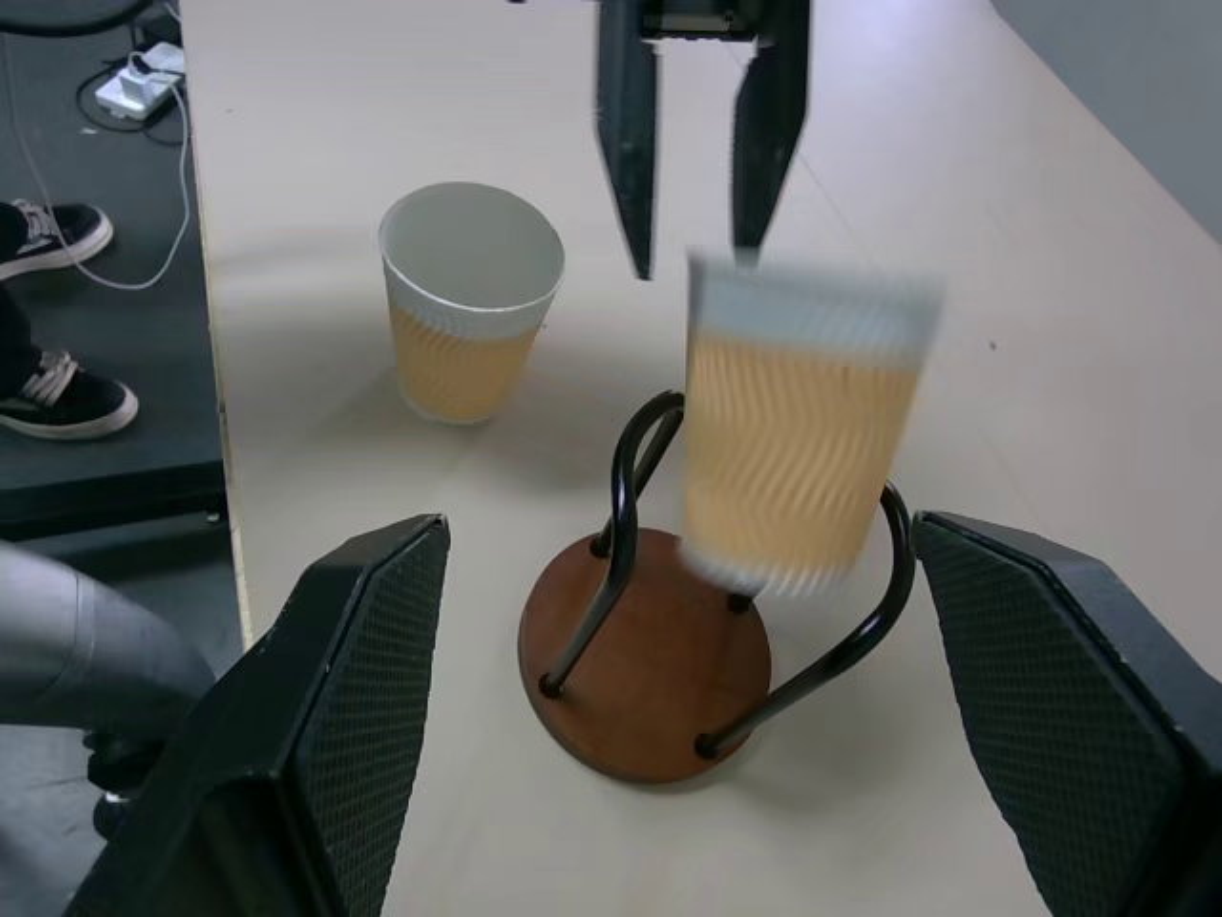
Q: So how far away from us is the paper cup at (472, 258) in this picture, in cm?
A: 32.6 cm.
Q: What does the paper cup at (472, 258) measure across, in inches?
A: 2.4 in.
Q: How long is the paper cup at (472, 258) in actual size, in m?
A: 0.103 m.
